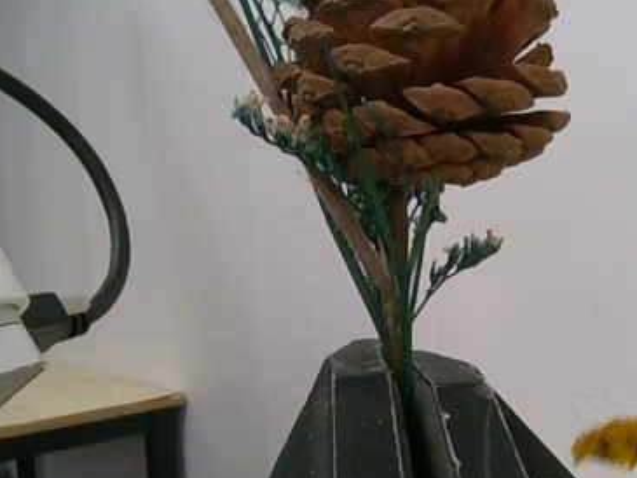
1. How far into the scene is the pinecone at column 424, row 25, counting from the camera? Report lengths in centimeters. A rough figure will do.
Roughly 9 centimeters from the viewpoint.
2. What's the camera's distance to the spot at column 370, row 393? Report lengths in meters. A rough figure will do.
0.08 meters from the camera.
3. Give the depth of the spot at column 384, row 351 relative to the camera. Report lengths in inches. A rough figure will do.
I'd estimate 4 inches.
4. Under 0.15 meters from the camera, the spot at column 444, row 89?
Yep.
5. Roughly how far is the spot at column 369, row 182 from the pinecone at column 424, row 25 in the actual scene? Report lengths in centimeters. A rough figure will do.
2 centimeters or so.
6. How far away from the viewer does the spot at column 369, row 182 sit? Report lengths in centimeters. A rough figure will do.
I'd estimate 9 centimeters.
